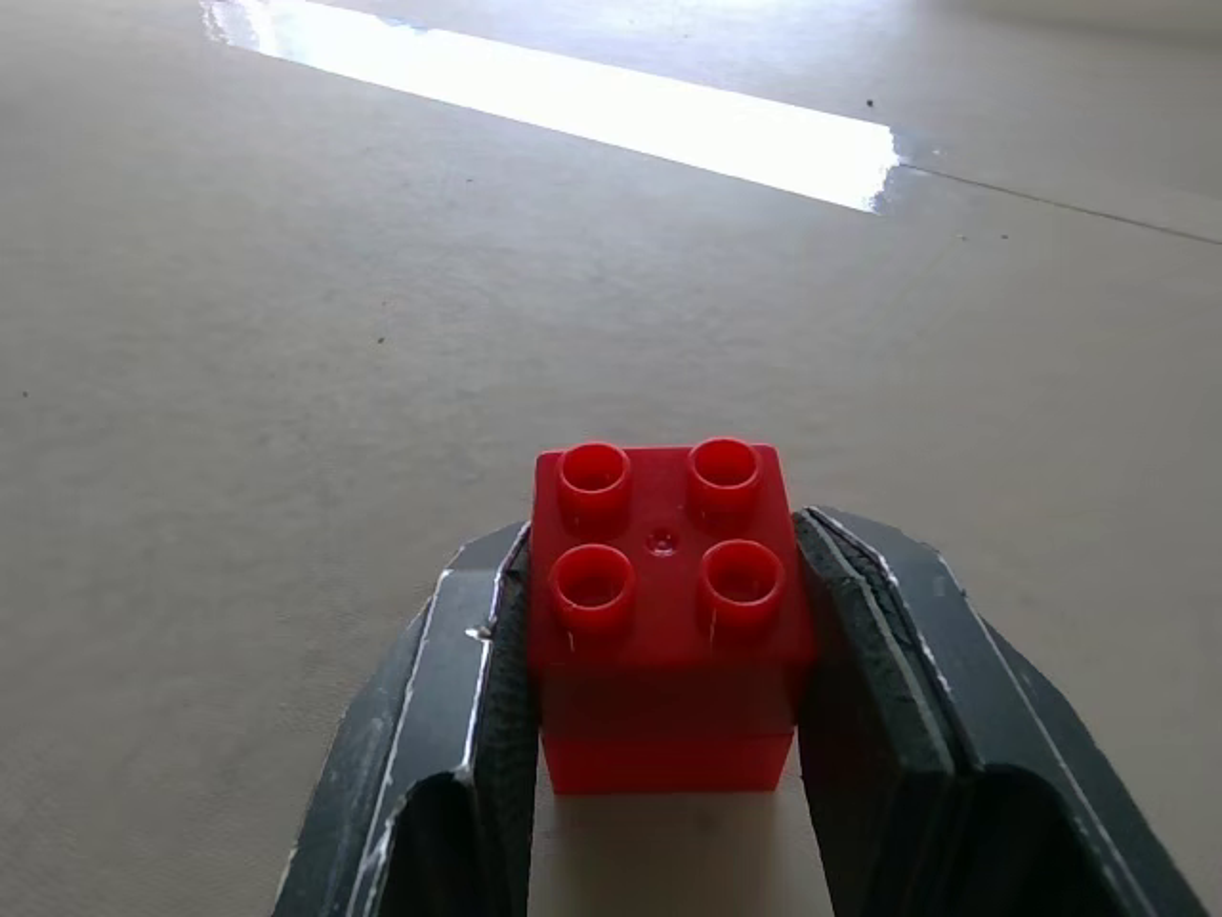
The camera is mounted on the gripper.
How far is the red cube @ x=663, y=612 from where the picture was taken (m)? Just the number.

0.079

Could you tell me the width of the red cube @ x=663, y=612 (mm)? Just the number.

29

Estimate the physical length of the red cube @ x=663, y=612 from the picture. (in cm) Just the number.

4.5

